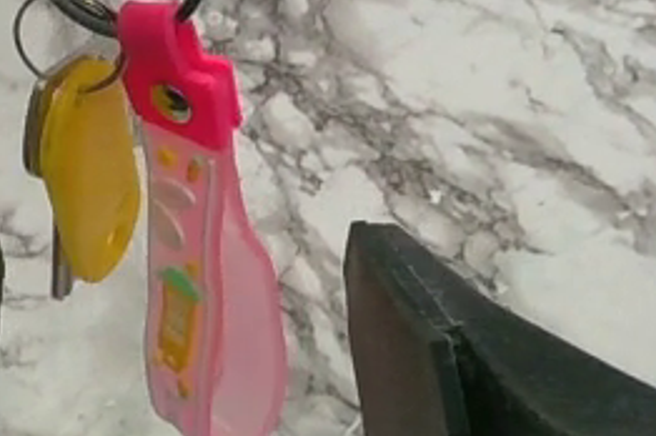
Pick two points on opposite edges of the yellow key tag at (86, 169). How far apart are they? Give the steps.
Real size ≈ 1.6 cm
Edge pixels: (41, 176), (136, 162)
Apparent size = √((136 − 41)² + (176 − 162)²) = 96 px
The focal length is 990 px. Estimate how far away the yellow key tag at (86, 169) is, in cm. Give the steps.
Depth = focal length × real size / apparent size = 990 × 1.6 / 96 = 16.5 cm
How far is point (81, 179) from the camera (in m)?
0.155
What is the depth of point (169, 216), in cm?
16.3
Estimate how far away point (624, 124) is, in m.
0.496
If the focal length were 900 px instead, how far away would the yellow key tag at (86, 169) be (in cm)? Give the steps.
Depth = focal length × real size / apparent size = 900 × 1.6 / 96 = 15.0 cm
